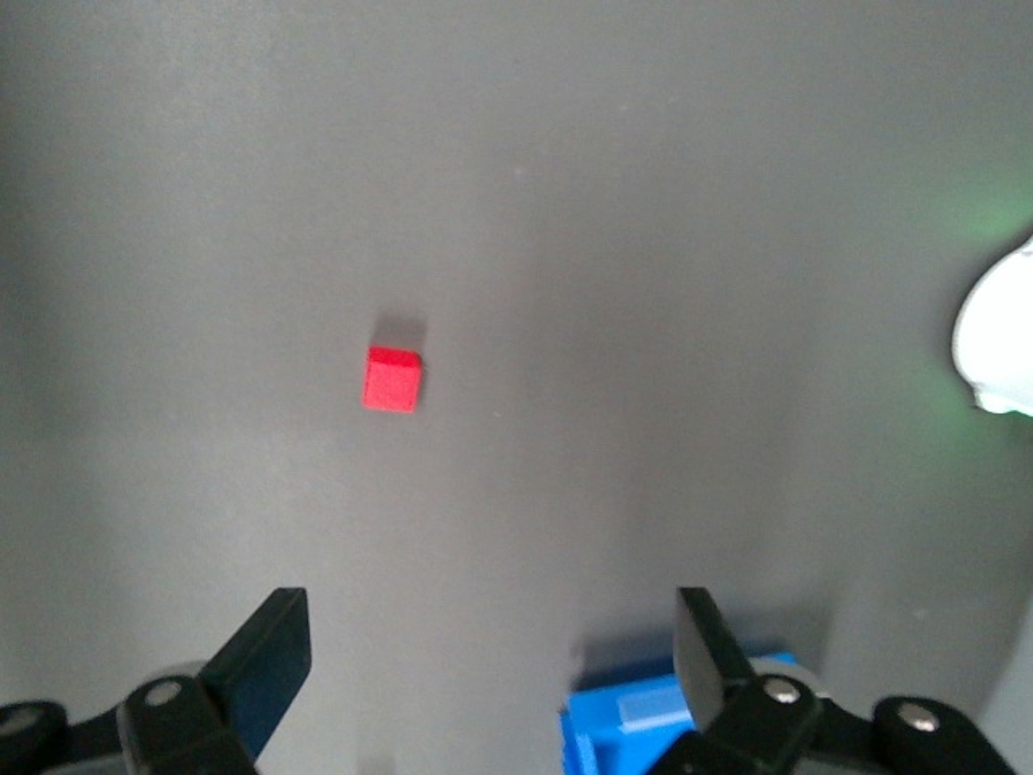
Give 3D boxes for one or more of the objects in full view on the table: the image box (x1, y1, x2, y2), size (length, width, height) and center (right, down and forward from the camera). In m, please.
- red cube: [362, 346, 421, 413], [0.041, 0.039, 0.032], [-0.093, -0.007, 0.467] m

